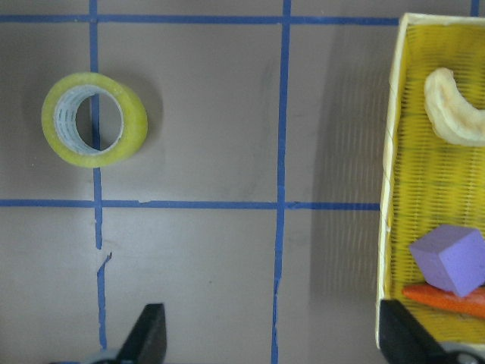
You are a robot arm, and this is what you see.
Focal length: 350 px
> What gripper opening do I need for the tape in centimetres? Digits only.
11.8
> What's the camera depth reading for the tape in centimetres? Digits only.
40.5
